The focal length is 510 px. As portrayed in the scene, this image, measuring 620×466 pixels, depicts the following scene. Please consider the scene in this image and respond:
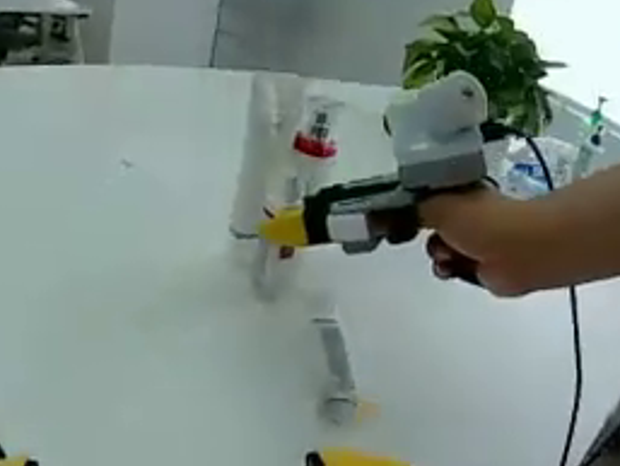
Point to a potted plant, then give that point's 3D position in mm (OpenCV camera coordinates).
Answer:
[478,63], at (394, -361, 1053)

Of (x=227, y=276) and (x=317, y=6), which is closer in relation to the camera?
(x=227, y=276)

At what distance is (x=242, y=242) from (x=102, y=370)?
0.199 m

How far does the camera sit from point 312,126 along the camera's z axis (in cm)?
46.7

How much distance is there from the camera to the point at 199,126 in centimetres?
84.0

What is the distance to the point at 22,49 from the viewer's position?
294.7 cm

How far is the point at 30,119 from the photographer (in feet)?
2.245

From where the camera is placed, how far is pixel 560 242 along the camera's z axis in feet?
0.984

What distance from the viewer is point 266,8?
11.115 feet

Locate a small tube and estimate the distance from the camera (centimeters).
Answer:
[336,368], 38.3 centimeters

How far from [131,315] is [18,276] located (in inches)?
4.16

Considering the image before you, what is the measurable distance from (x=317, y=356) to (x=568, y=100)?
235.1cm

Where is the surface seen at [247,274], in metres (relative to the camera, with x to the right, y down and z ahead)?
(-0.060, 0.039, 0.485)

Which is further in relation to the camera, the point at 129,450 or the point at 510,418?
the point at 510,418

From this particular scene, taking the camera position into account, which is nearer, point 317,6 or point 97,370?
point 97,370

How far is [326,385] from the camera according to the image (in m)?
0.384

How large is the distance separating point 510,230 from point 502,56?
33.80 inches

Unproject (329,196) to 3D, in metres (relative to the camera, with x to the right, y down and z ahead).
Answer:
(0.016, -0.028, 0.403)

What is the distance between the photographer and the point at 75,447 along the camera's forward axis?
0.262 metres
